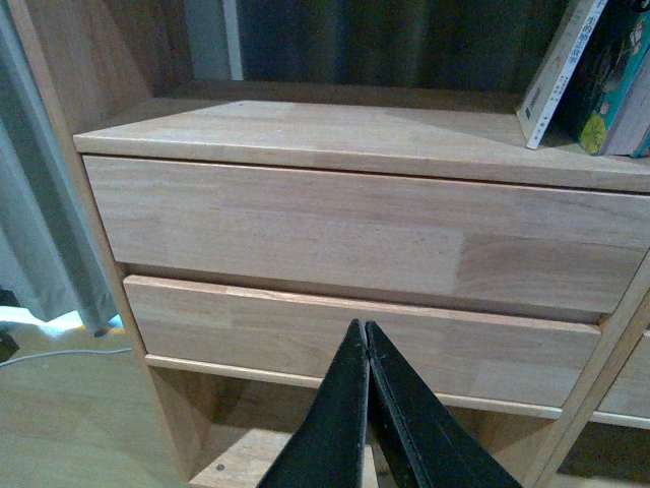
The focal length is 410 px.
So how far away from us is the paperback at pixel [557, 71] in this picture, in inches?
14.0 in.

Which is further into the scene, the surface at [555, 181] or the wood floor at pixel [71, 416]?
The wood floor at pixel [71, 416].

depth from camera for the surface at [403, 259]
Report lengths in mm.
410 mm.

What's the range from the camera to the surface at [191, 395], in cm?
72.9 cm.

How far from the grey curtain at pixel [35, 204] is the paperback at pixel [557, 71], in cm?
102.8 cm.

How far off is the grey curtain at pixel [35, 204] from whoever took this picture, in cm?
91.1 cm.

